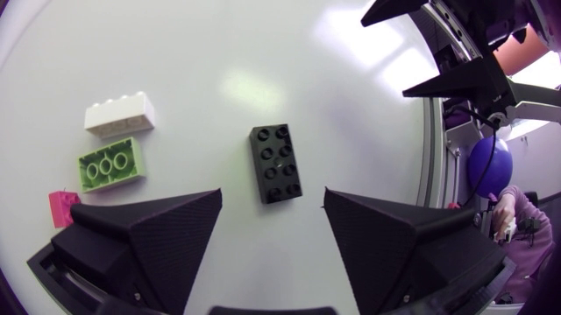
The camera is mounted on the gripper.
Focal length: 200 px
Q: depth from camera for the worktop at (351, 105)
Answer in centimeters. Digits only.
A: 22.3
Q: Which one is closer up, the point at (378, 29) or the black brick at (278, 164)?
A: black brick at (278, 164)
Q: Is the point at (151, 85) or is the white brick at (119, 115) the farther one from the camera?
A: point at (151, 85)
